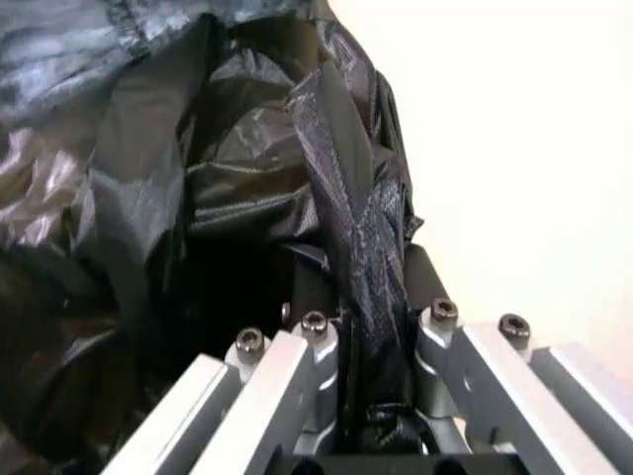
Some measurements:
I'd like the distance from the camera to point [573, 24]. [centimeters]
30.8 cm
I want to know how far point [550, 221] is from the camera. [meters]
0.366 m
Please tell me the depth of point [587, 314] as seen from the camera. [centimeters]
39.2 cm
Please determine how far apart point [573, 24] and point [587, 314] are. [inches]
10.0 in
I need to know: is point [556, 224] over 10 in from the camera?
yes
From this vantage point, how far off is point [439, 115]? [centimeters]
35.6 cm
